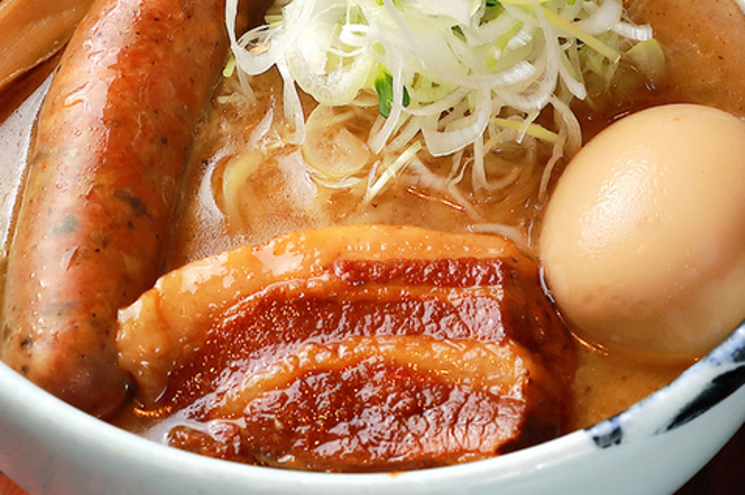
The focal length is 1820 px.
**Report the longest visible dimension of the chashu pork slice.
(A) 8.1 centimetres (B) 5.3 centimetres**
(A)

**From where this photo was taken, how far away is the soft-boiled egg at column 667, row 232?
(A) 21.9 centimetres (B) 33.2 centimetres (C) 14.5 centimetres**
(B)

